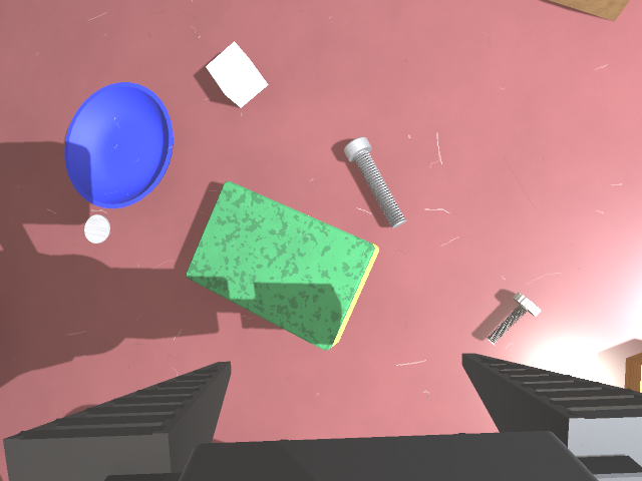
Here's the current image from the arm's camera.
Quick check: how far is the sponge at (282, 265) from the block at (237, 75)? The distance is about 12.0 cm.
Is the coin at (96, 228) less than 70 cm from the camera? Yes
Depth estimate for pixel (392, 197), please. I'd say 24.3 cm.
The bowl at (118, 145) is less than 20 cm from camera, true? No
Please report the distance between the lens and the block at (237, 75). The block at (237, 75) sits about 25.8 cm away.
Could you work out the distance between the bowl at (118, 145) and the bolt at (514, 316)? About 28.1 cm, straight-line.
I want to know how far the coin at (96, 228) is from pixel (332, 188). Approximately 17.6 cm.
